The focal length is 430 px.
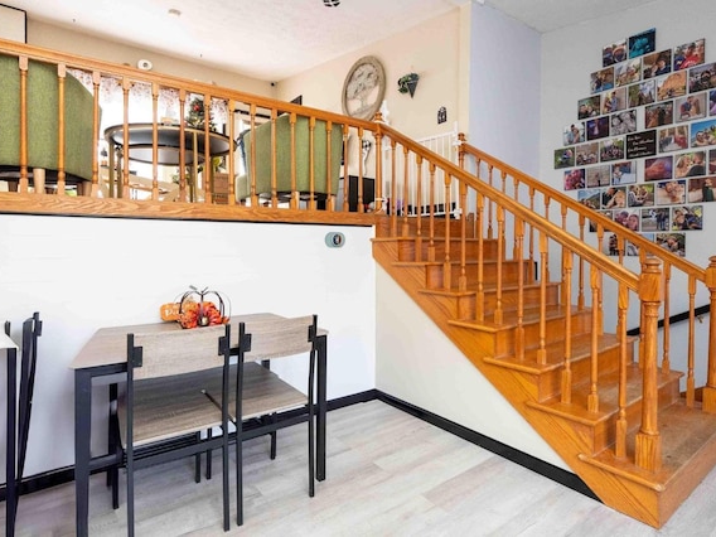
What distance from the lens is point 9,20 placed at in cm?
429

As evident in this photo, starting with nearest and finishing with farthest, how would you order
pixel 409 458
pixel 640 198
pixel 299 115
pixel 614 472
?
pixel 614 472, pixel 409 458, pixel 299 115, pixel 640 198

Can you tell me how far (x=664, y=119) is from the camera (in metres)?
3.72

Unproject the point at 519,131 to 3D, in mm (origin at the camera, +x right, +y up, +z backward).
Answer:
(1643, 1392, -4397)

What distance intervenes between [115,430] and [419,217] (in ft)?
7.46

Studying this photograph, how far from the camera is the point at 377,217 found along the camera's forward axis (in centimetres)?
325

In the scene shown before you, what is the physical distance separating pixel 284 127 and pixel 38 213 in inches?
61.9

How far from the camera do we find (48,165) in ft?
6.60

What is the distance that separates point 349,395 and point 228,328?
1.71m

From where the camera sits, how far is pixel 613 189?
159 inches

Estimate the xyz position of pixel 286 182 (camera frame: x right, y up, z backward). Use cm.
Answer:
(-50, 61, -298)

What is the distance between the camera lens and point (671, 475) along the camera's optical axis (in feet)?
6.05

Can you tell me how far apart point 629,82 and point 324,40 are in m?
3.21

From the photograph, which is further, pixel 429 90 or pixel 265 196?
pixel 429 90

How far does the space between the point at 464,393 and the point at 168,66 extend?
18.1 feet

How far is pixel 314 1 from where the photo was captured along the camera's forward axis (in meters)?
4.17

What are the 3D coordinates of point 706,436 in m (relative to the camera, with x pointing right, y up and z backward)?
(1.79, -0.87, -2.26)

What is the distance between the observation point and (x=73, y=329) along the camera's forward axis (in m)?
2.06

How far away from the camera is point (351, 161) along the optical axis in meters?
5.24

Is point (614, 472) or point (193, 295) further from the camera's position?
point (193, 295)

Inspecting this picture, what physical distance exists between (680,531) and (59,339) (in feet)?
9.38

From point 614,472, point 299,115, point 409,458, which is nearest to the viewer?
point 614,472

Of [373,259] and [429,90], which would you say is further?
[429,90]
